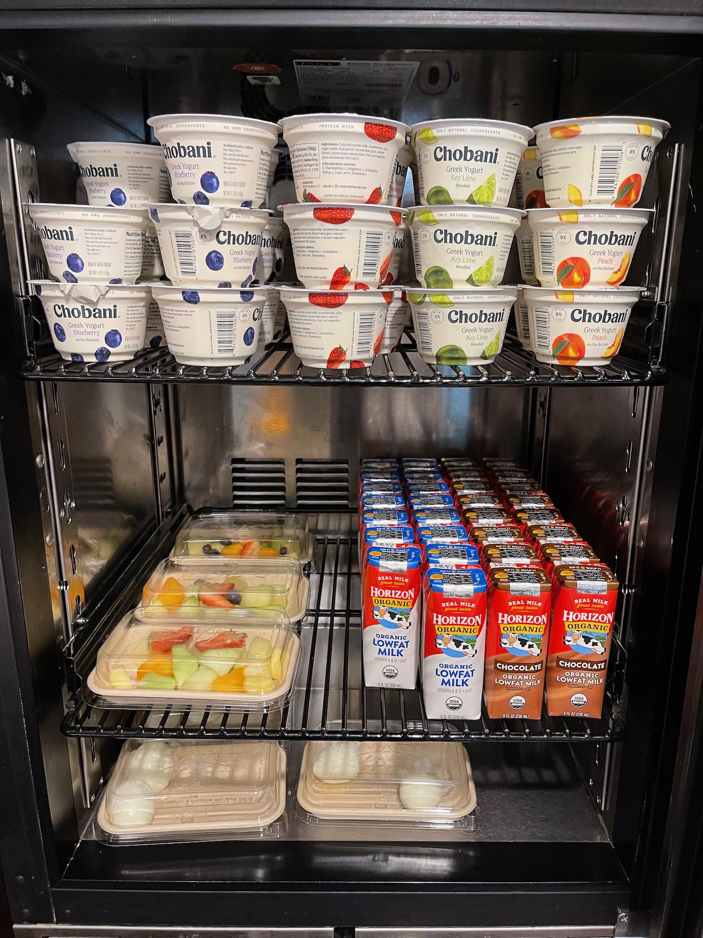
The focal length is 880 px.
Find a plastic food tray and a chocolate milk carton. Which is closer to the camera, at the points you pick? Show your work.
Plastic food tray: at (194, 792), depth ≈ 78.7 cm
Chocolate milk carton: at (515, 641), depth ≈ 69.3 cm
Compare the depths: 69.3 < 78.7
Closer to the camera: chocolate milk carton
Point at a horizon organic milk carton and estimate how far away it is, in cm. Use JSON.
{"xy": [453, 642], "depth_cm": 69.2}
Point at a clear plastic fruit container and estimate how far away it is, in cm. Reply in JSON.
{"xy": [196, 660], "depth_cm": 74.8}
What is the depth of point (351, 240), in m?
0.655
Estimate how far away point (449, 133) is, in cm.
64.1
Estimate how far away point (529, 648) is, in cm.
69.4
